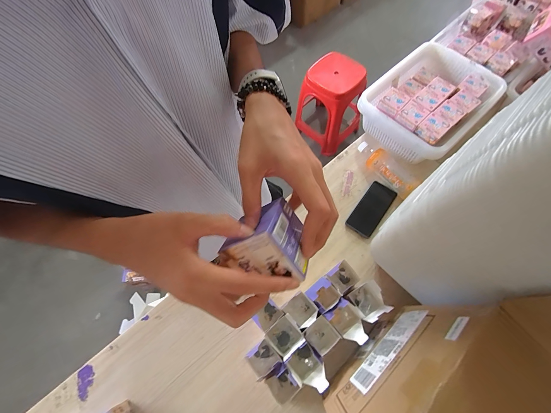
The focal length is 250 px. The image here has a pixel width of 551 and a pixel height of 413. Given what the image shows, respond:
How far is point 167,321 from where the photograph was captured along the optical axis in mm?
639

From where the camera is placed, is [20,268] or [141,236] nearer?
[141,236]

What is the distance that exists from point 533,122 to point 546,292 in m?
0.172

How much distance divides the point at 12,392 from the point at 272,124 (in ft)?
7.174

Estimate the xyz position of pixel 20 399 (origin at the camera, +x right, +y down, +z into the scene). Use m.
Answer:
(-1.395, 1.056, 1.377)

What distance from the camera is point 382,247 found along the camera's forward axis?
495 millimetres

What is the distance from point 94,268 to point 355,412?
1907 mm

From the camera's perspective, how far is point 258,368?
0.545 metres

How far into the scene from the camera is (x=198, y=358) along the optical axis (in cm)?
60.0

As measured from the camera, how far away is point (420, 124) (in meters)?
0.630

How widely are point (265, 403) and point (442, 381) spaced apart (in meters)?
0.428

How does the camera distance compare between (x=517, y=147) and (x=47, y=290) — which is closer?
(x=517, y=147)

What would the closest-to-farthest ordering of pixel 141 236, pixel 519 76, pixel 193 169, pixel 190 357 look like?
pixel 141 236
pixel 193 169
pixel 190 357
pixel 519 76

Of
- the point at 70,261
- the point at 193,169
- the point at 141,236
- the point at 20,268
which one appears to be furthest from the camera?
the point at 70,261

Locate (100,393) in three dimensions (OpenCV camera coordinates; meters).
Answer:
(-0.396, 0.421, 0.568)

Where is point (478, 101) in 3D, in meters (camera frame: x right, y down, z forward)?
(0.518, -0.267, 0.641)

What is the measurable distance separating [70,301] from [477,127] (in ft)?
7.220

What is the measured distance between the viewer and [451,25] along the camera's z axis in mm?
832

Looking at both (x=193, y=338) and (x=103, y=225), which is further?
(x=193, y=338)

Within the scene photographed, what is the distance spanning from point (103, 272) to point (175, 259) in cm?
191.9

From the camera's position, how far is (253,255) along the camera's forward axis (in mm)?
214

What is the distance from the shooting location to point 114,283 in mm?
1718

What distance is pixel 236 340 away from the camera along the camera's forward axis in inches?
23.72
